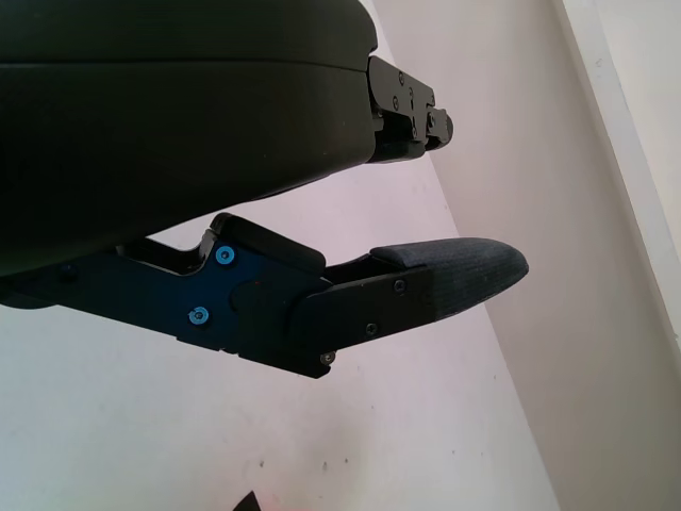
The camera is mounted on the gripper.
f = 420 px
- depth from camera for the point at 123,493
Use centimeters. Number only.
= 16.6
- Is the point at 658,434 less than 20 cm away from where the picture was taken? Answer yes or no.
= No.
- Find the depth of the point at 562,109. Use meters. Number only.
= 0.493
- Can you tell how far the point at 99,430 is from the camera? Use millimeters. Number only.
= 166
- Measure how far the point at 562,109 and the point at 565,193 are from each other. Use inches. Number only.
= 4.0
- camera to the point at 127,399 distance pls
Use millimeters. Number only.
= 179
